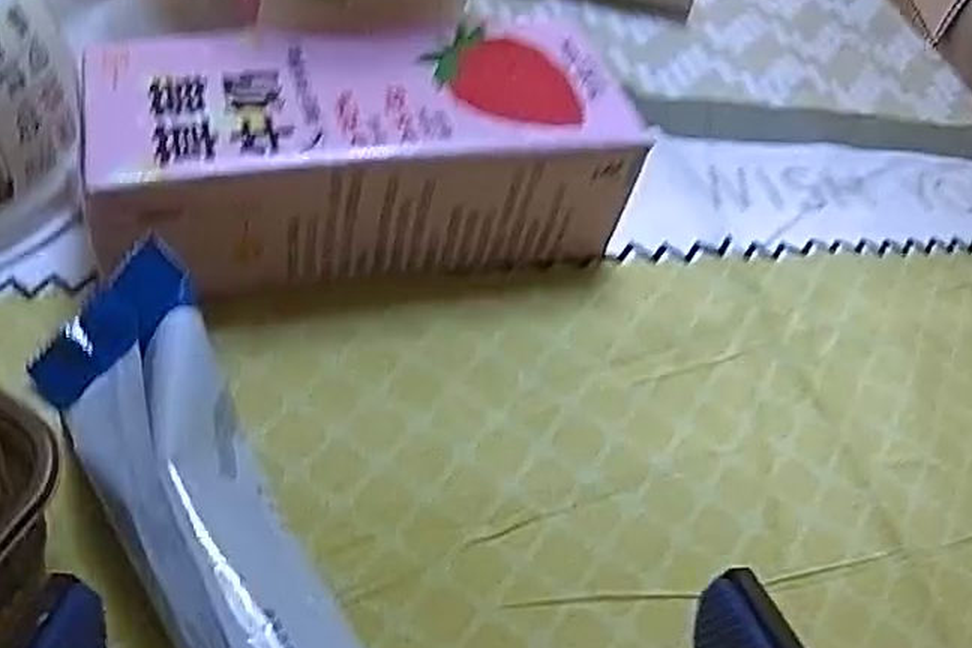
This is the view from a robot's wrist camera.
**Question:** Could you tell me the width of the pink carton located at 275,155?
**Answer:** 0.053 m

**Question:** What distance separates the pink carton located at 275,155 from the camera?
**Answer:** 0.172 m

